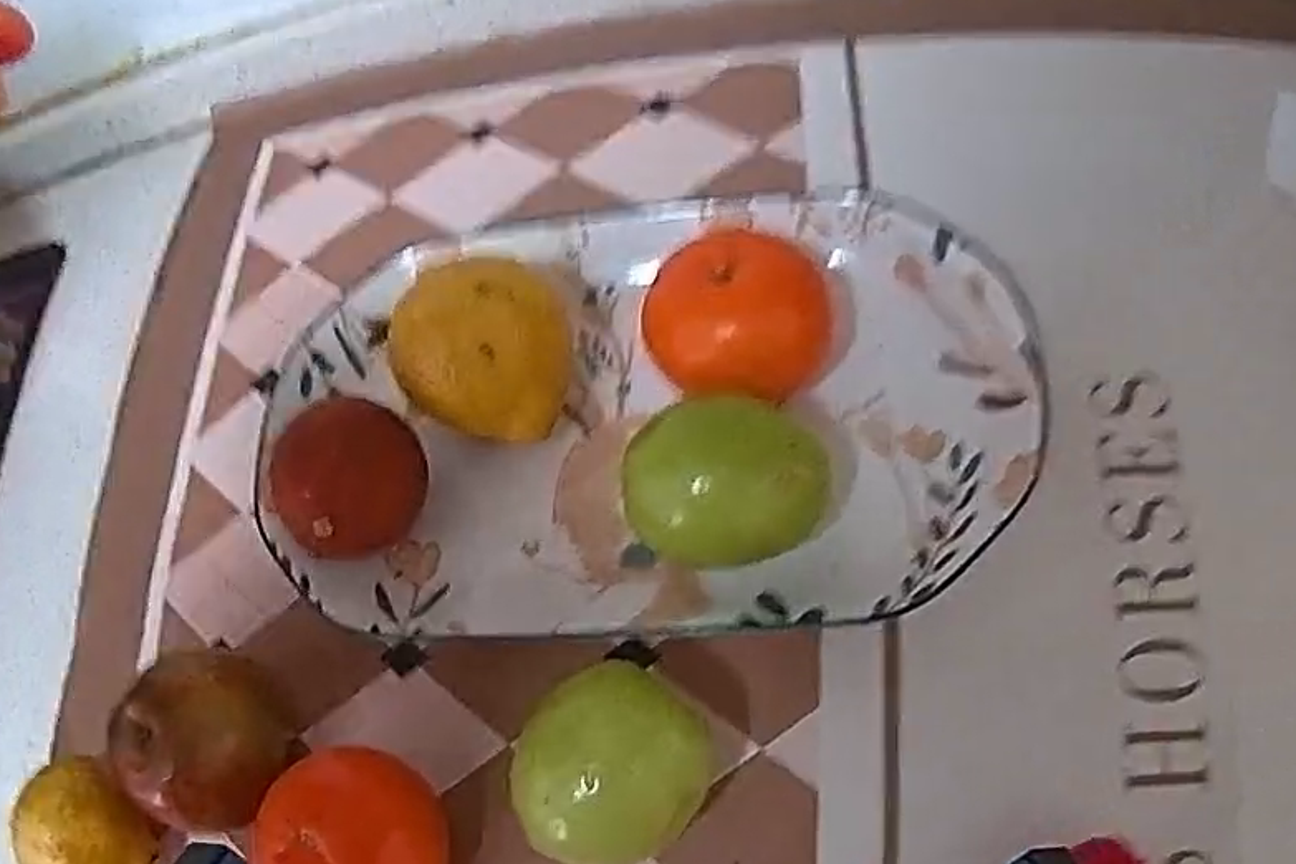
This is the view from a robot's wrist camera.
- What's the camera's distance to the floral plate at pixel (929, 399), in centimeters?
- 32.4 cm
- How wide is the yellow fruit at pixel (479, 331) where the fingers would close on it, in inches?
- 2.3 in
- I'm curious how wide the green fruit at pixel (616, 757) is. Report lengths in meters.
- 0.059 m
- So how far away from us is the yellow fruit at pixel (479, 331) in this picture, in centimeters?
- 31.1 cm
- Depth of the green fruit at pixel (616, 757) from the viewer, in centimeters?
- 27.5 cm
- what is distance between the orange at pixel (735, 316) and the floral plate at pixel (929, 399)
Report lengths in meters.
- 0.073 m
